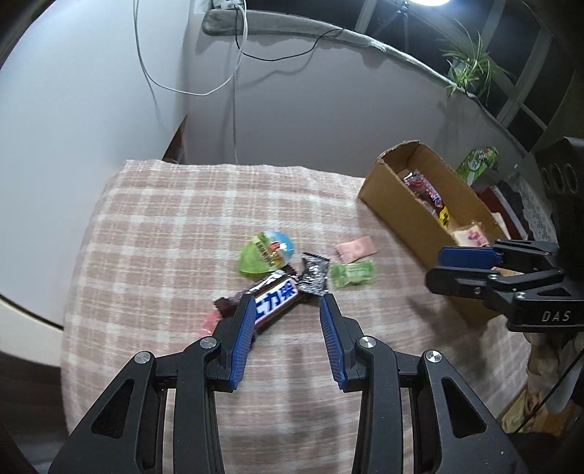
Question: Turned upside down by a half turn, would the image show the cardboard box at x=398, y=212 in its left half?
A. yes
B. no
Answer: A

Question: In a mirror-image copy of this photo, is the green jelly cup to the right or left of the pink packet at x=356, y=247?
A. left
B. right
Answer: B

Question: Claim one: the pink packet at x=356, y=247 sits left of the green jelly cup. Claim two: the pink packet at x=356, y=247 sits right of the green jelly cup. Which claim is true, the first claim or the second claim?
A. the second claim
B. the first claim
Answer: A

